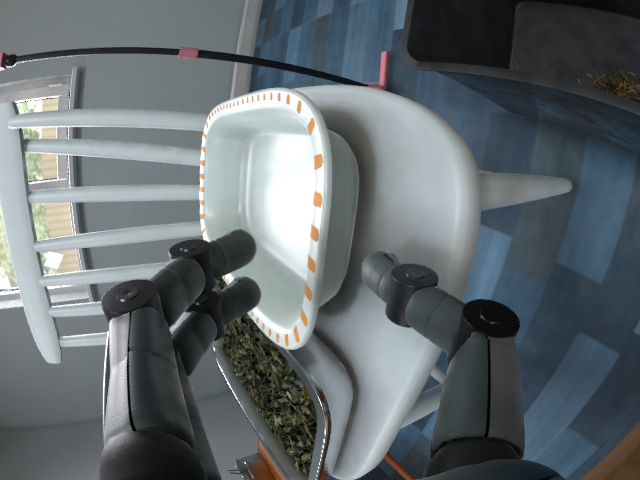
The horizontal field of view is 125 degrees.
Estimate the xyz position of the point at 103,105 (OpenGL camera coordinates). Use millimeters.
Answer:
(-1077, 669, -1077)

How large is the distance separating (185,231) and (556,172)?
0.665 meters

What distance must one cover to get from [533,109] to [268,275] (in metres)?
0.452

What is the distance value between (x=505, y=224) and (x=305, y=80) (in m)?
0.890

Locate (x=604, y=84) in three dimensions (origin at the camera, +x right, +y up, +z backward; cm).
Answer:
(49.2, 26.9, -28.4)

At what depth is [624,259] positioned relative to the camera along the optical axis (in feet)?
1.010

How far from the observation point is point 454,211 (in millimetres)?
140

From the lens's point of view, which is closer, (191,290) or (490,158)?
(191,290)

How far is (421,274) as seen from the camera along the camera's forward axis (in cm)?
10.4

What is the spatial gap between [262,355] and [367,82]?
77.4 cm

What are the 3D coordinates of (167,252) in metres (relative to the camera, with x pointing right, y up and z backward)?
(-0.894, -0.073, -1.566)

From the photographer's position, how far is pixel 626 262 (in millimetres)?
304

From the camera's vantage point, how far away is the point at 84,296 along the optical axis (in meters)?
1.340

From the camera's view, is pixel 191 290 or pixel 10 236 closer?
pixel 191 290

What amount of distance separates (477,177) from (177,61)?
1.617 metres

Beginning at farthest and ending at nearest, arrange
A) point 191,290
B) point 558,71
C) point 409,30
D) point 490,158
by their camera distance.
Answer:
point 490,158
point 558,71
point 409,30
point 191,290

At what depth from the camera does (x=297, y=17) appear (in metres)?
1.021

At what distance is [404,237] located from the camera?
16.9 centimetres

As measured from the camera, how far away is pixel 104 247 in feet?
4.350

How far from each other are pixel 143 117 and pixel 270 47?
1.210 meters

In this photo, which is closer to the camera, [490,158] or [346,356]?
[346,356]

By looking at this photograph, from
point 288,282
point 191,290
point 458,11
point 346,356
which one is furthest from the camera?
point 458,11

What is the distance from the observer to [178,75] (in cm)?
124.3
